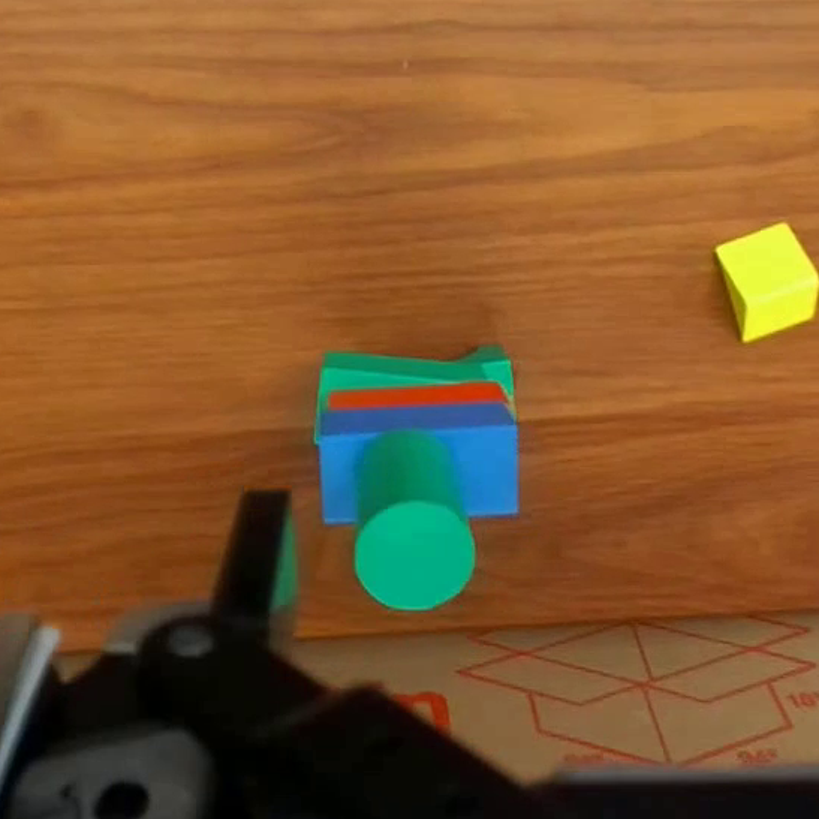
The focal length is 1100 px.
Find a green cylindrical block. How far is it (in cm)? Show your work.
Pixel: (415, 553)
Edge pixels: (358, 520), (467, 520)
Size in the image = 467 - 358 = 109 px
True size ≈ 2.7 cm
Depth = focal length × true size / size in the image = 1100 × 2.7 / 109 = 27.2 cm
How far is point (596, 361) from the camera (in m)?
0.439
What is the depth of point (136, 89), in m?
0.407
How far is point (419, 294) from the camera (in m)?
0.430
